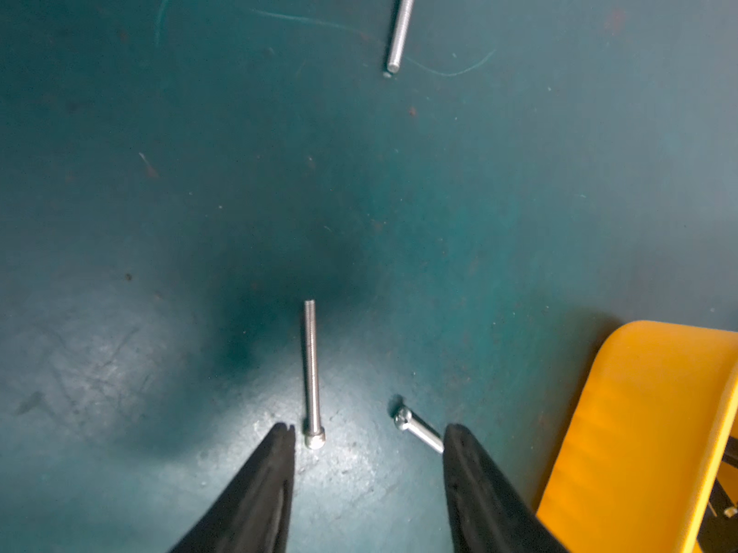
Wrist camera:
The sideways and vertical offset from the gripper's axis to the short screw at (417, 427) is 2.1 cm to the right and 3.7 cm down.
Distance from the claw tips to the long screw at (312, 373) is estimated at 3.7 cm.
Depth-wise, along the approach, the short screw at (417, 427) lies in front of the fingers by 3.4 cm.
